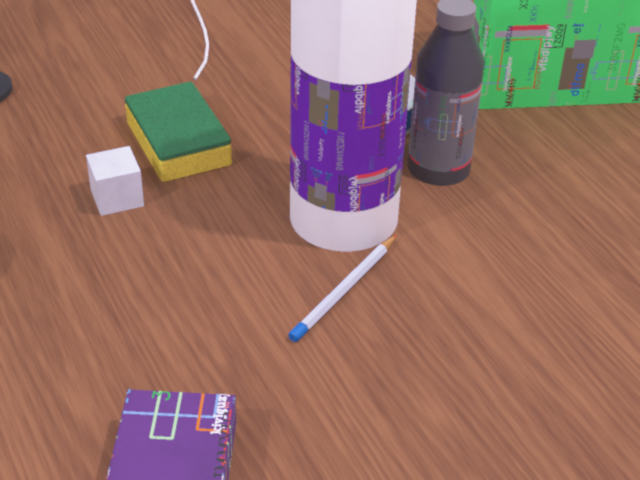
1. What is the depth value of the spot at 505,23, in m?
0.995 meters
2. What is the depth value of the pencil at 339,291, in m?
0.851 meters
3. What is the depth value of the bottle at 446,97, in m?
0.907 meters
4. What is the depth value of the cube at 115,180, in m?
0.909 meters
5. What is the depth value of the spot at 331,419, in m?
0.768 meters
